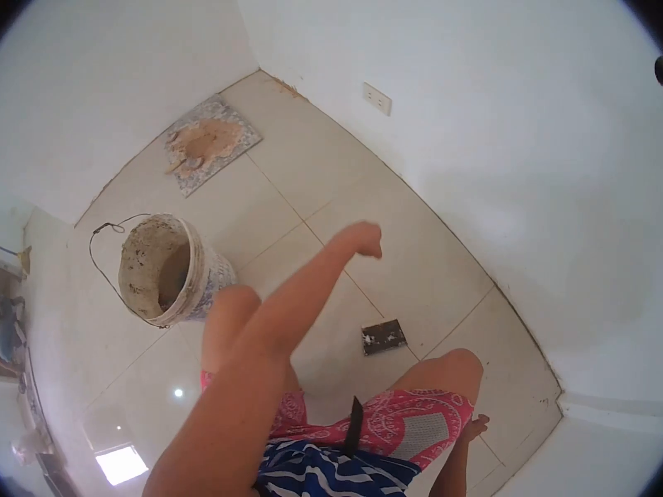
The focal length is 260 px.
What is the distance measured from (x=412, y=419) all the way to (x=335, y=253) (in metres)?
0.314

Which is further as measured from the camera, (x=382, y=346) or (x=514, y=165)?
(x=514, y=165)

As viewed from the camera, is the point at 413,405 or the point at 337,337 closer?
the point at 413,405

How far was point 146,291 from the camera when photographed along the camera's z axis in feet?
2.051

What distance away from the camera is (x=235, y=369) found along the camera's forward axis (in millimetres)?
238

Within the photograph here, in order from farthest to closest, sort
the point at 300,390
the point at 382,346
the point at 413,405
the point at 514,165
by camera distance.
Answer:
1. the point at 514,165
2. the point at 382,346
3. the point at 300,390
4. the point at 413,405

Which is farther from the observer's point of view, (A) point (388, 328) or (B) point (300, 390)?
(A) point (388, 328)

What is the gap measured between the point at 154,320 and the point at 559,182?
60.14 inches

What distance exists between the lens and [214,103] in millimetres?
1151

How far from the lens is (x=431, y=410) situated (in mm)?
344

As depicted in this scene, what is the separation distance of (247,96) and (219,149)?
1.349ft

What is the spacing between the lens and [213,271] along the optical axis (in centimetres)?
64.1

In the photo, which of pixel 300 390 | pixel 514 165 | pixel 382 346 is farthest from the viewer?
pixel 514 165

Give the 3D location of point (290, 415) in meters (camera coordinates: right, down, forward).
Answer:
(-0.074, 0.309, 0.394)

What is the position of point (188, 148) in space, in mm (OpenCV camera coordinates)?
(-695, -497, 1043)

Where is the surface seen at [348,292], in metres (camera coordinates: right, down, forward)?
(0.054, 0.137, 0.795)

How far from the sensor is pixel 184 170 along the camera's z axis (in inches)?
39.70

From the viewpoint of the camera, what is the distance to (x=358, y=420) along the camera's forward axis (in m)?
0.371

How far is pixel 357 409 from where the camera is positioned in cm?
41.7

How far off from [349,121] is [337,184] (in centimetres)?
29.9

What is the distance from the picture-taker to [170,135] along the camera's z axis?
3.644ft

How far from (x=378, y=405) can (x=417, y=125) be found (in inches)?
37.65

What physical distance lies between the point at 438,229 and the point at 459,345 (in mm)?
399
